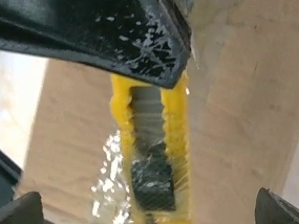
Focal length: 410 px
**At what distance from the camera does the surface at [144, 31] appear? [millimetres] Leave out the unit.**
109

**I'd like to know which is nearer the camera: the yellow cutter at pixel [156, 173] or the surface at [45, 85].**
yellow cutter at pixel [156, 173]

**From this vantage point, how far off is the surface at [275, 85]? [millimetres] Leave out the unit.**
224

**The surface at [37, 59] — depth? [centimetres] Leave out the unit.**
41.3

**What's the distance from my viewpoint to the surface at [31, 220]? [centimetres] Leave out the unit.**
13.3

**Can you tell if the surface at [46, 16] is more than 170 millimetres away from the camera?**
Nope

